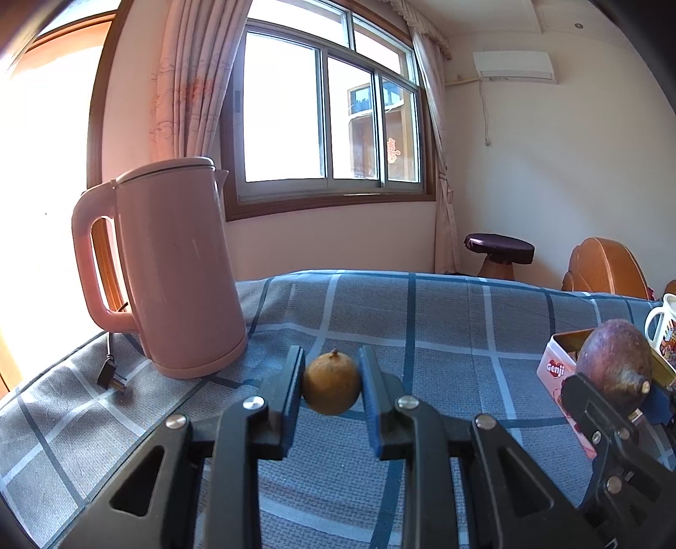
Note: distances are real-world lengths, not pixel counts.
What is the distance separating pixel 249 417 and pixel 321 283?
0.936 ft

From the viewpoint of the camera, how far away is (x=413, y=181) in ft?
6.397

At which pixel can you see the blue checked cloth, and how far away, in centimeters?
(444, 321), 29.3 centimeters

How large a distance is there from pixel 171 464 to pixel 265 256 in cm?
113.3

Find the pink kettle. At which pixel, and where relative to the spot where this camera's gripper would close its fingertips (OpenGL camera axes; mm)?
(169, 270), offset (-156, 53, -86)

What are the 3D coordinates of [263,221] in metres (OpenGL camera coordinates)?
(-0.292, 0.294, -1.082)

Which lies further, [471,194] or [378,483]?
[471,194]

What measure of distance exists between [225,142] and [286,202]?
1.318 feet

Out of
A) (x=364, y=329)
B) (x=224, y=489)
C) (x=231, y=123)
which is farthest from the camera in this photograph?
(x=231, y=123)

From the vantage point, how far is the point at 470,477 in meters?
0.053

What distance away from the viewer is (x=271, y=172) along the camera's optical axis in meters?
1.142

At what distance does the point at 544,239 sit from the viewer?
170.5cm

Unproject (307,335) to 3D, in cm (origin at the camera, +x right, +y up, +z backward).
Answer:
(-2.8, -5.6, -31.0)

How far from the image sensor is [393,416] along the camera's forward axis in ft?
0.246

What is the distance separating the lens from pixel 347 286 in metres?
0.341

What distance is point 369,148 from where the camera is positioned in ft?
5.142

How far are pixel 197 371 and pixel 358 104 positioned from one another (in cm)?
177.9

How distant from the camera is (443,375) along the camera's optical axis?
23.8 cm

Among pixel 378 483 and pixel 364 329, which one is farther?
pixel 364 329

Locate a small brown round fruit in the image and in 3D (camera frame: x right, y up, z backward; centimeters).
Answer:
(331, 383), at (0.0, -3.7, -9.7)
